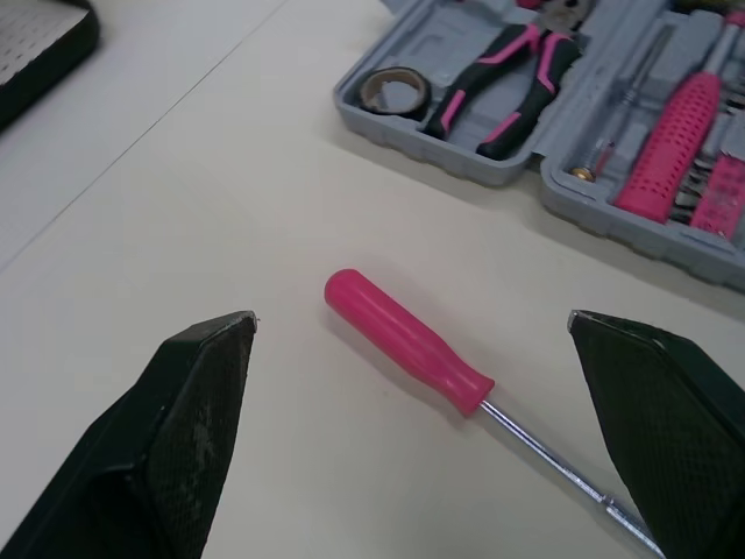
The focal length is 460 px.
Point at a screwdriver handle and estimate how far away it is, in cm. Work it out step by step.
Location: (399, 334)
Edge pixels: (331, 278), (480, 401)
Apparent size = √((480 - 331)² + (401 - 278)²) = 193 px
Physical size ≈ 8.4 cm
Depth = focal length × physical size / apparent size = 460 × 8.4 / 193 = 20.0 cm
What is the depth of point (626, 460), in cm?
8.0
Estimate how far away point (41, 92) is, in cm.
33.9
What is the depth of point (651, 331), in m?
0.078
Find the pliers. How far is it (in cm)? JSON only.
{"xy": [547, 37], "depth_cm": 25.9}
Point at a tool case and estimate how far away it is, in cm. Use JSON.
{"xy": [435, 37], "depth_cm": 29.2}
